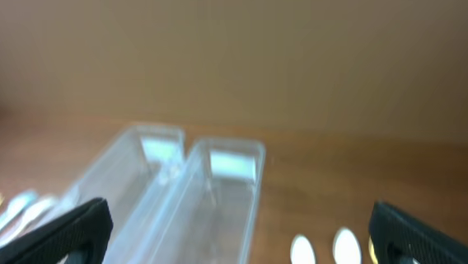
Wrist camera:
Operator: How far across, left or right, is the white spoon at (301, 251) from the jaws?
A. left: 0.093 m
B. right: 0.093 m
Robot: B. right: 0.093 m
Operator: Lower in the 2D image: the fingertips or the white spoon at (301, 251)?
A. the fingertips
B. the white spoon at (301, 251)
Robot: B. the white spoon at (301, 251)
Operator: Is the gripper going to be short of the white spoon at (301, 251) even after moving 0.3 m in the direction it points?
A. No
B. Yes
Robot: A. No
